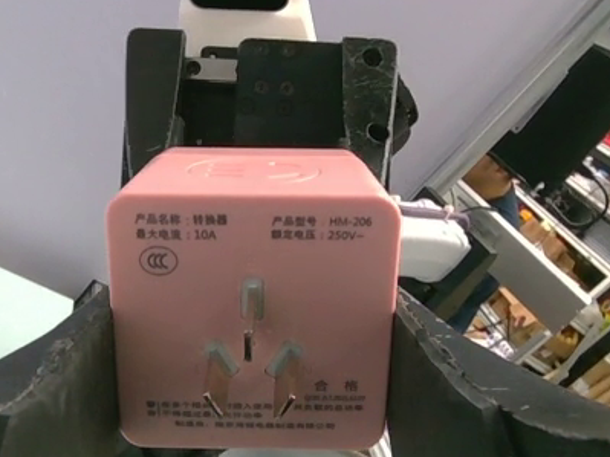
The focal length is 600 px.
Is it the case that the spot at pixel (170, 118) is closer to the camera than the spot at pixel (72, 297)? yes
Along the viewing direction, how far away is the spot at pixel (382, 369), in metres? 0.13 m
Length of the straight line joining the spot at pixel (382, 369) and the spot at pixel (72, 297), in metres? 0.77 m
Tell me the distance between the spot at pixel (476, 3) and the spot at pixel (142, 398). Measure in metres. 0.75 m
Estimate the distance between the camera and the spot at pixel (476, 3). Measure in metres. 0.76 m
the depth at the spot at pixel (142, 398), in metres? 0.13 m
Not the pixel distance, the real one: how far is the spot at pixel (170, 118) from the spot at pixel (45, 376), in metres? 0.14 m
